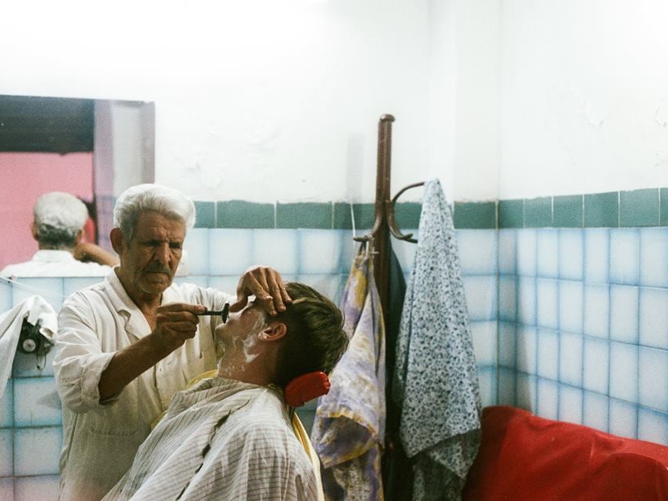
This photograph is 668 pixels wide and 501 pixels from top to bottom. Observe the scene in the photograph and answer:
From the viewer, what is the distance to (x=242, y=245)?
2.53 metres

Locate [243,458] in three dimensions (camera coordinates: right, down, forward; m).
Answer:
(-0.19, 0.44, 1.47)

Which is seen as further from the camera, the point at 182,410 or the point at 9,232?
the point at 9,232

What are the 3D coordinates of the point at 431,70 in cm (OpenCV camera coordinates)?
(39, -72, 278)

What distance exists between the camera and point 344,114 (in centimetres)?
267

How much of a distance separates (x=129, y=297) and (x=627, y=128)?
5.17 feet

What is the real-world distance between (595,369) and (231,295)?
3.95ft

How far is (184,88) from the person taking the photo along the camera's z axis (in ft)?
8.07

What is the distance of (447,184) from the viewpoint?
269cm

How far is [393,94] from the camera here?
2728 mm

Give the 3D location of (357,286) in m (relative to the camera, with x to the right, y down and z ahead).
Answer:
(0.08, 0.13, 2.48)

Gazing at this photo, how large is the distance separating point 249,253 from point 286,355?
91 cm

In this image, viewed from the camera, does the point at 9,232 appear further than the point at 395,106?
No

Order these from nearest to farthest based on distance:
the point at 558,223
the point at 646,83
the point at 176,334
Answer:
the point at 176,334
the point at 646,83
the point at 558,223

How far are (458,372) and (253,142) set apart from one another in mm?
1101

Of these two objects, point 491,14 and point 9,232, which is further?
point 491,14

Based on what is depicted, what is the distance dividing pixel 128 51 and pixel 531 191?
1.53 metres

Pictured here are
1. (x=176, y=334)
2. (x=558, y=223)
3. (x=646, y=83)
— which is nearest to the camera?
(x=176, y=334)

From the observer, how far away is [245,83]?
8.30 ft

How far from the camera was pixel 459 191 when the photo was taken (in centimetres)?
268

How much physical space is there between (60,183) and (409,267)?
1.33 metres

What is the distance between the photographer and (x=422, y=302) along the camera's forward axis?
94.7 inches

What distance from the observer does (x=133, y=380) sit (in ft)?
6.26
